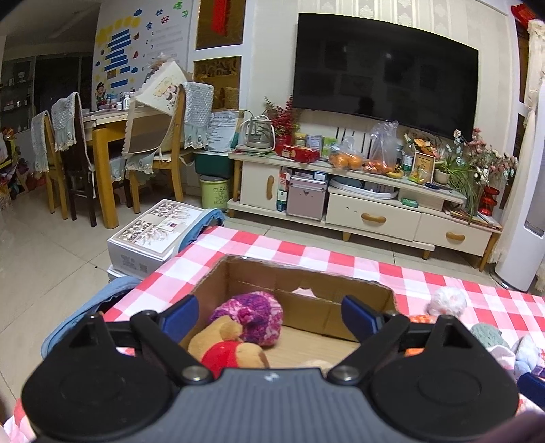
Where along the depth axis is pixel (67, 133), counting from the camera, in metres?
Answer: approx. 1.014 metres
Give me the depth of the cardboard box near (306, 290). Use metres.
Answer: approx. 0.296 metres
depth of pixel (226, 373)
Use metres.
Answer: approx. 0.057 metres
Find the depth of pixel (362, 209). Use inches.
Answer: approx. 50.7 inches
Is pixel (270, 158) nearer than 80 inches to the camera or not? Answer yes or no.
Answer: yes
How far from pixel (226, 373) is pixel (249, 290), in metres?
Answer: approx. 0.260 metres
